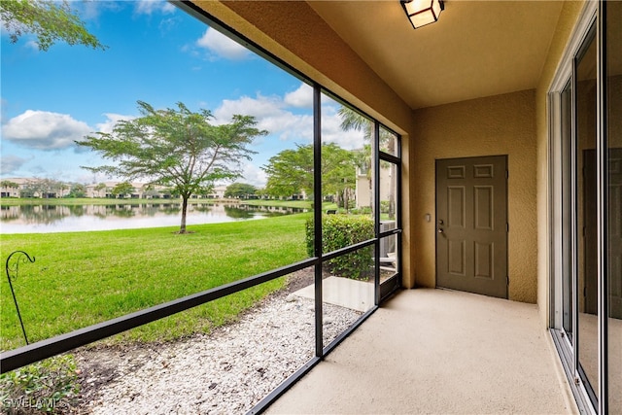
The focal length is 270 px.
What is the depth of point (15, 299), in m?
0.922
